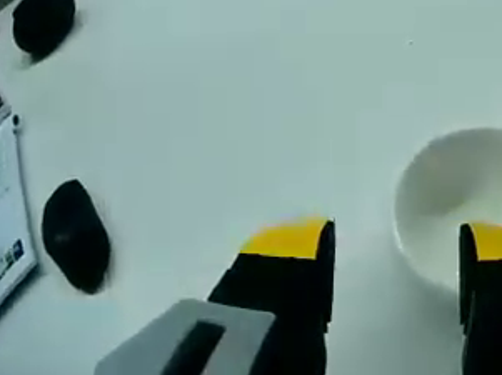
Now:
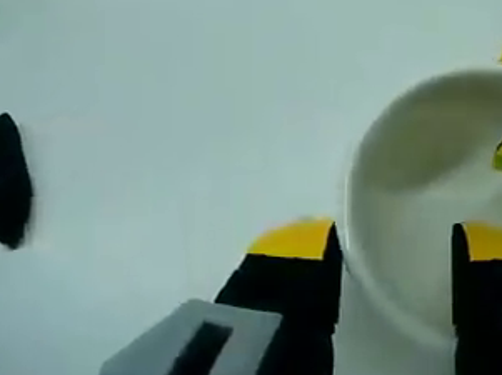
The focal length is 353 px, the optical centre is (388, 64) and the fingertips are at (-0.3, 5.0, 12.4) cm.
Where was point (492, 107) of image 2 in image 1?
[494, 156]
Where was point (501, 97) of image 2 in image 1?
[499, 149]
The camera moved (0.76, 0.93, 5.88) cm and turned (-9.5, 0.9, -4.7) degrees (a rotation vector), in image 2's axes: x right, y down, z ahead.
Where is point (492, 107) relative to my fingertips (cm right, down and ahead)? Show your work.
Match in image 1: (494, 156)
Lens distortion: too large to triangulate
Estimated depth ≈ 13.7 cm
Right of the camera ≈ 4.2 cm
Down from the camera ≈ 1.7 cm
Offset = (right, down, depth) − fingertips = (4.2, 1.7, 13.7) − (-0.3, 5.0, 12.4) = (4.5, -3.3, 1.3) cm
Between the fingers? no
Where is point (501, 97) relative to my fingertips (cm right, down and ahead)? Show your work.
Match in image 1: (499, 149)
Lens distortion: too large to triangulate
Estimated depth ≈ 13.4 cm
Right of the camera ≈ 4.5 cm
Down from the camera ≈ 1.3 cm
Offset = (right, down, depth) − fingertips = (4.5, 1.3, 13.4) − (-0.3, 5.0, 12.4) = (4.8, -3.7, 1.0) cm
Between the fingers? no
